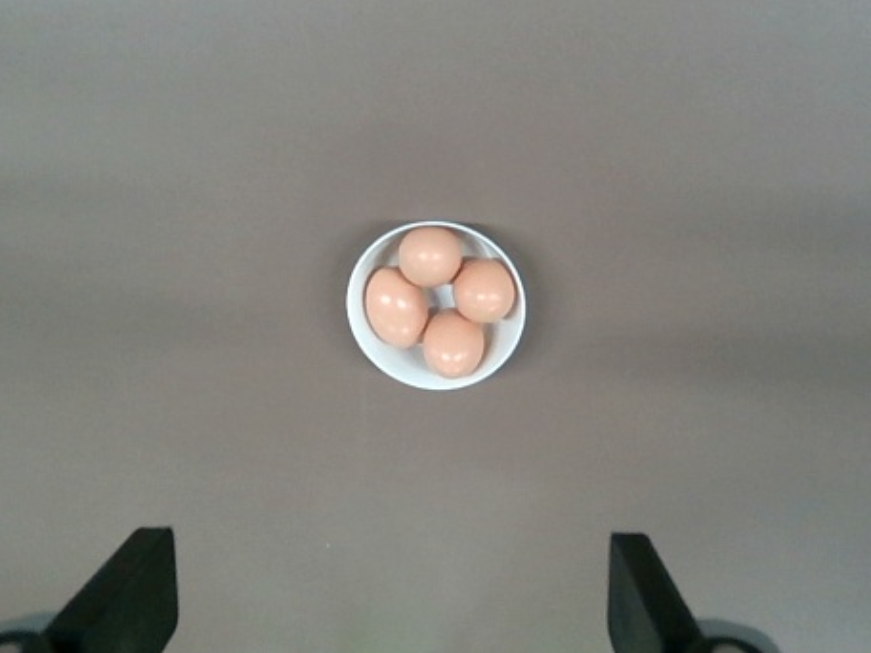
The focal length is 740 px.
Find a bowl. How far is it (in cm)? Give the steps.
Pixel: (375, 358)
Opposite edges: (346, 306), (526, 306)
Size in pixels = 526 - 346 = 180 px
True size ≈ 12.1 cm
Depth = focal length × true size / size in pixels = 740 × 12.1 / 180 = 49.7 cm
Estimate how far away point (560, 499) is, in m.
0.58
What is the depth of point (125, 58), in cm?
50.1
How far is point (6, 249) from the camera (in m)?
0.56
